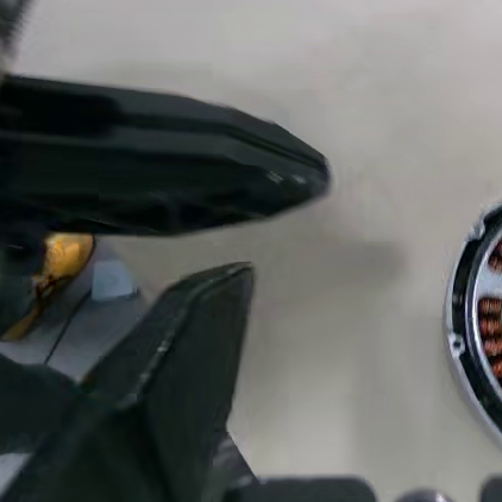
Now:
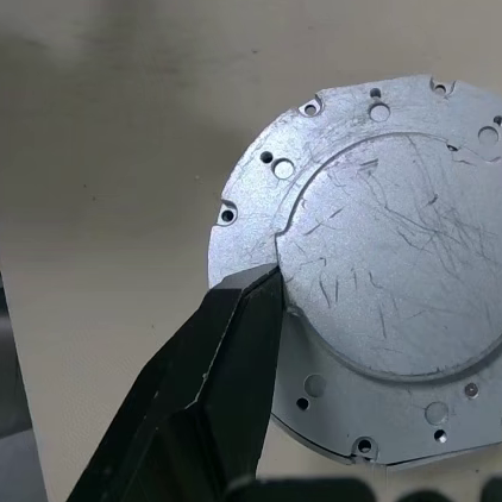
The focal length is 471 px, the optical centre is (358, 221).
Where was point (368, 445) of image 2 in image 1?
out of view
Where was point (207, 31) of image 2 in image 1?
[355, 230]
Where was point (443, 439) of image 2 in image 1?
out of view
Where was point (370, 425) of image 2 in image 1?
out of view
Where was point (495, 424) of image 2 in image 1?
out of view
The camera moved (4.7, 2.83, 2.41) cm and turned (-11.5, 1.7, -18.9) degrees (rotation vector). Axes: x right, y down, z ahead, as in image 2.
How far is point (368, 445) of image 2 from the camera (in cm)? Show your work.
Same point in image 1: out of view, so can't triangulate
Depth ≈ 9.5 cm
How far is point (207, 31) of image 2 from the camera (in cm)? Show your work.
Same point in image 1: (355, 230)
Lens distortion: small
Without the rotation = (355, 230) rotated by (11.5, -1.7, 18.9) degrees = (354, 132)
Shift in x = 354 − 207 = 147 px
Pixels from centre = 354 − 358 = -4 px
Depth = (focal length × move right − pixels from centre × move ahead) ÷ shift = (471 × 4.7 − (-4) × 2.41) ÷ 147 = (2213.7 − (-9.64)) ÷ 147 = 2223.34 ÷ 147 = 15.1 cm
